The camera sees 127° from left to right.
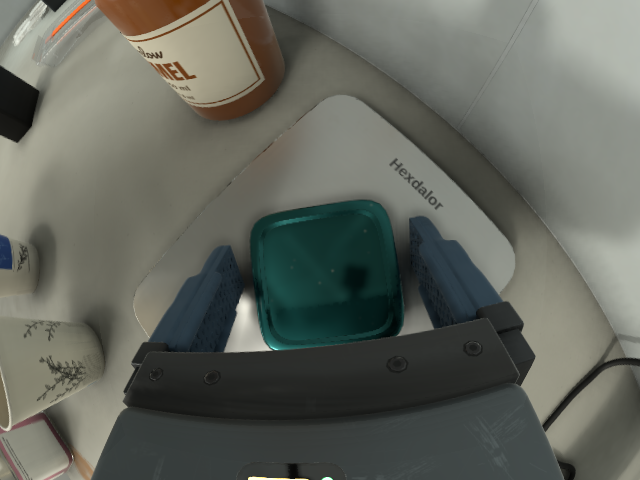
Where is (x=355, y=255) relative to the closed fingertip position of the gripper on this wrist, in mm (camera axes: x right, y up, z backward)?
(17, 0, 8)

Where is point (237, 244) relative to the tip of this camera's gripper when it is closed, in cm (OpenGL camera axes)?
(-5.1, 0.5, -1.7)

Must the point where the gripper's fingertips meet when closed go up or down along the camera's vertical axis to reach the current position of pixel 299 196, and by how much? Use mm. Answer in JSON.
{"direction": "up", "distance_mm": 33}

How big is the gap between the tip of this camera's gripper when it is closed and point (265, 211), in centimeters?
4.6

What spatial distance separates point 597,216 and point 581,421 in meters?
0.182

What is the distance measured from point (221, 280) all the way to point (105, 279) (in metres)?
0.158

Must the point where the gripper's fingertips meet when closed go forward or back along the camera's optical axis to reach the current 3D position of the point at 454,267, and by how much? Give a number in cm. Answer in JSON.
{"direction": "back", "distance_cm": 5.6}

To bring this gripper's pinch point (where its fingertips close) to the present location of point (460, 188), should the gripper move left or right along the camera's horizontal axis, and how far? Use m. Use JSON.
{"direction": "right", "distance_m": 0.085}

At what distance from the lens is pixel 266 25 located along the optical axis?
147 mm

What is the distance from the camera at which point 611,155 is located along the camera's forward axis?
83mm

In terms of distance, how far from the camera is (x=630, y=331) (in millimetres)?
124

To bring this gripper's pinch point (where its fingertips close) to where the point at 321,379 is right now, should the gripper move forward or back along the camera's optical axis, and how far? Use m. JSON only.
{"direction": "back", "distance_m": 0.096}

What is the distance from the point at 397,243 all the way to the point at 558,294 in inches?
5.39

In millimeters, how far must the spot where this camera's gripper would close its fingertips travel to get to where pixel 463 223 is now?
87

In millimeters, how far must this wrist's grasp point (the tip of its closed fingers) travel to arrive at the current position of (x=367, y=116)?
94

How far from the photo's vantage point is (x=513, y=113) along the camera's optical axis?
126 millimetres

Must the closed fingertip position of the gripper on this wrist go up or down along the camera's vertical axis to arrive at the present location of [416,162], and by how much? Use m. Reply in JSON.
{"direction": "up", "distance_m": 0.055}

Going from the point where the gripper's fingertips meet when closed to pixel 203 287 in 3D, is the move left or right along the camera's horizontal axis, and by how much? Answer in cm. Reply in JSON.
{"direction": "left", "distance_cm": 5.1}

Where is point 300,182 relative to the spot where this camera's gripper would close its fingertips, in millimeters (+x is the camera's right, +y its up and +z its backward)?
(-13, 42, -18)

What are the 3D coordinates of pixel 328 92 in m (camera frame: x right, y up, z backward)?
(0.006, 0.111, -0.198)
